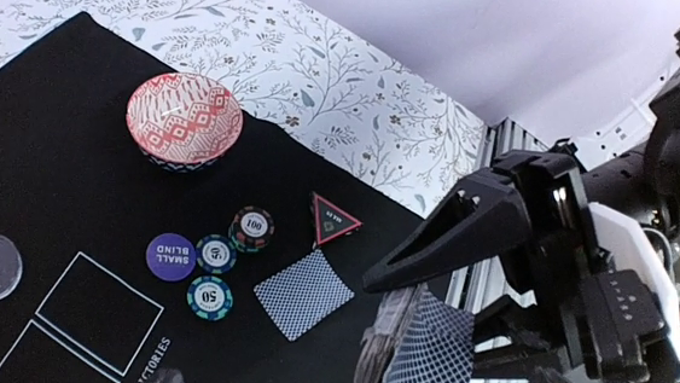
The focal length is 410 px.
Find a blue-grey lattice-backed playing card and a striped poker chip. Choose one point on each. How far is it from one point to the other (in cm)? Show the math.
Blue-grey lattice-backed playing card: at (307, 290), depth: about 39.1 cm
Striped poker chip: at (216, 256), depth: about 36.8 cm
Gap in the image plane: about 9.0 cm
Depth gap = 39.1 - 36.8 = 2.3 cm
Distance = sqrt(gap in the image plane^2 + depth gap^2) = sqrt(9.0^2 + 2.3^2) = 9.3 cm
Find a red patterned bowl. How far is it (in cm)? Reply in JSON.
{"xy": [184, 117], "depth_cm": 42.0}
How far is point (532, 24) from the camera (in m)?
0.62
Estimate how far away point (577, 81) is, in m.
0.65
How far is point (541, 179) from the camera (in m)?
0.16
